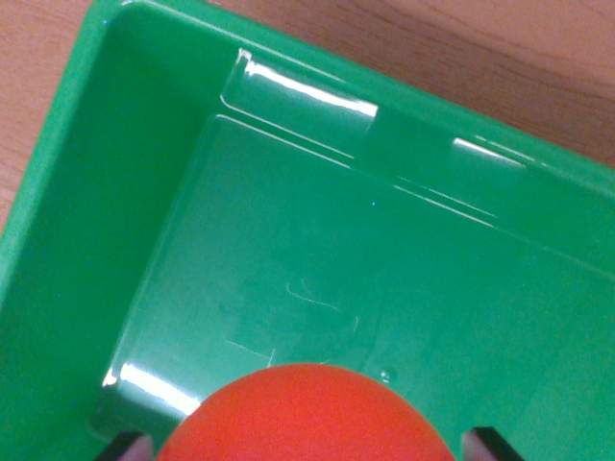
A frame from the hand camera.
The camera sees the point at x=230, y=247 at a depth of 15.0 in.
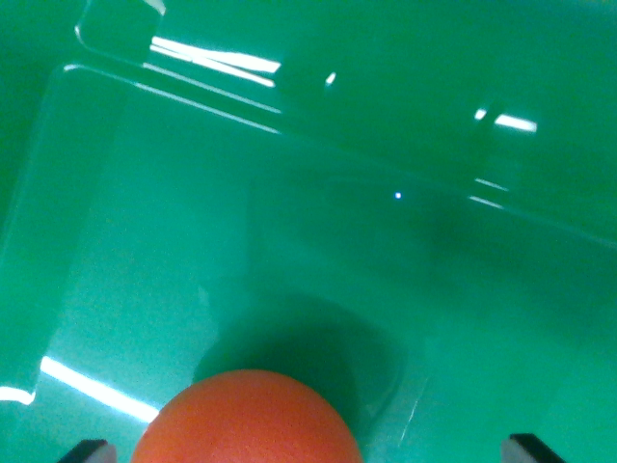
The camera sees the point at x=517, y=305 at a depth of 8.3 in.
